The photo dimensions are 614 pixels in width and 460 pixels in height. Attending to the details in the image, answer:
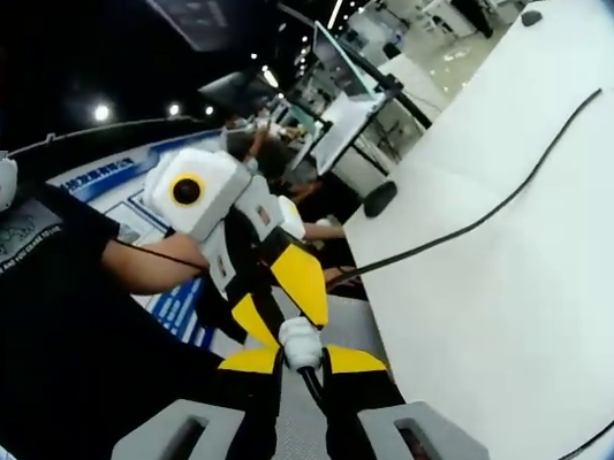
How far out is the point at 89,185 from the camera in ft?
4.005

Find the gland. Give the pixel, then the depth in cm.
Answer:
[300,342], 10.8 cm

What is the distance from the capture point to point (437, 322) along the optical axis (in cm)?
25.2

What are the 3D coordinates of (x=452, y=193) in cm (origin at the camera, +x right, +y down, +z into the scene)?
(24.5, -6.0, 35.6)

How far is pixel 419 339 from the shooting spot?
0.256 metres

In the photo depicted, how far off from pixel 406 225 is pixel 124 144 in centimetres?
255.2

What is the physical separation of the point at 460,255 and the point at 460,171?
0.174m

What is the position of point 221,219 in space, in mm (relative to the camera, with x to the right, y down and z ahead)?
(-73, -9, 199)

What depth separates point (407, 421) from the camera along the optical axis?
0.049 metres

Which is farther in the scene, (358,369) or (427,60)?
(427,60)

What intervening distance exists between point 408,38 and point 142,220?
5803 millimetres

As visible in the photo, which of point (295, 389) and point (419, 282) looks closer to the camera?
point (295, 389)

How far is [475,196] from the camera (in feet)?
1.008

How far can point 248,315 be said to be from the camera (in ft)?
0.457

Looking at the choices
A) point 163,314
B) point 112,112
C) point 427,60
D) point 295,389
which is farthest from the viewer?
point 427,60

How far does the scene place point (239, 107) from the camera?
1.063m

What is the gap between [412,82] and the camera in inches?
60.22

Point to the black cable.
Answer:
[316,388]

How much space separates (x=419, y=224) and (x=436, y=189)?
7.9cm
